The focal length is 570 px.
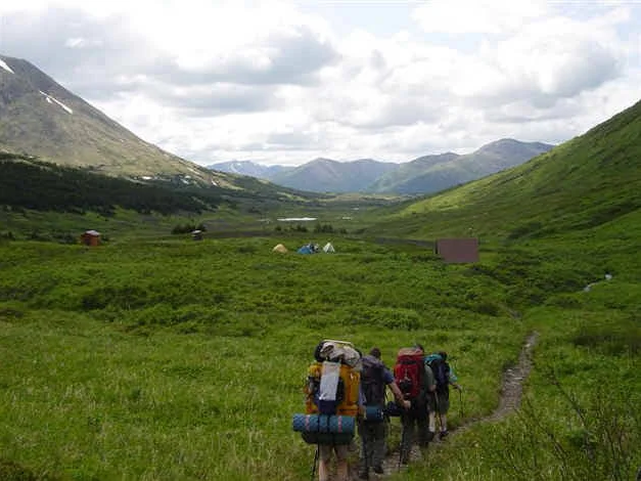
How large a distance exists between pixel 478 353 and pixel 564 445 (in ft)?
54.1

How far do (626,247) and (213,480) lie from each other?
2781 inches

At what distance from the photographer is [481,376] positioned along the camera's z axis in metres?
25.7

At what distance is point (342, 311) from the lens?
42.7 meters

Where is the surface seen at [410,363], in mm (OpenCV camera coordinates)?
(2229, 3055, 14189)

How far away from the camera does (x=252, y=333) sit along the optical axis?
37.3m

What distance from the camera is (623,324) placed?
1400 inches

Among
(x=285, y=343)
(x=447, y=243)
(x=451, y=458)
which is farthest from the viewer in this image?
(x=447, y=243)

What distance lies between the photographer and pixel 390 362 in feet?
92.9

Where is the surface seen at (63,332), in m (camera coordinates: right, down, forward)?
(-15.18, 5.42, 33.86)

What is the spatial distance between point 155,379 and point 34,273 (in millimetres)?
35815

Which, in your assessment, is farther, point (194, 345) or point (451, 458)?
point (194, 345)

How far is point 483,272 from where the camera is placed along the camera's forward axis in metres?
58.5

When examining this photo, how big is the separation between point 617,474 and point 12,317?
132ft

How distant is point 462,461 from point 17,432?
9524 mm

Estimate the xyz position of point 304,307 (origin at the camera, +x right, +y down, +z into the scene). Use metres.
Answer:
(-1.25, 5.14, 43.87)

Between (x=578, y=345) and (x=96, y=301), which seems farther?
(x=96, y=301)

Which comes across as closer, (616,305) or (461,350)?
(461,350)

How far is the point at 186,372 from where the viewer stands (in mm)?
23369

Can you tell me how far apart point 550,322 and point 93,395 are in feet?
110

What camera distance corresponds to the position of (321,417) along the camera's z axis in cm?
1052

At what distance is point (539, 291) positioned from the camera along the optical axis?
53299 millimetres

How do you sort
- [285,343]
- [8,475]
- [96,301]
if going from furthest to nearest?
[96,301]
[285,343]
[8,475]
